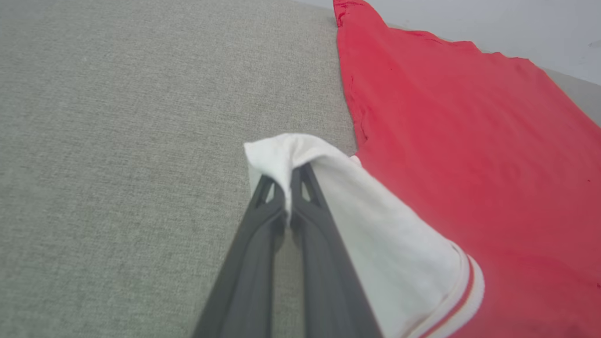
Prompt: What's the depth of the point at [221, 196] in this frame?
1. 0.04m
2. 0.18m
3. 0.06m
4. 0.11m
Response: 2

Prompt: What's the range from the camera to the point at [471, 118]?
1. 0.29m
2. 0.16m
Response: 1

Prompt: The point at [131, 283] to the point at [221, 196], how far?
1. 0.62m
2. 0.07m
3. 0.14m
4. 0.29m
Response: 2

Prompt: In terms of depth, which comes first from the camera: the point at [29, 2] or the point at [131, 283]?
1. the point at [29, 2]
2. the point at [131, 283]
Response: 2

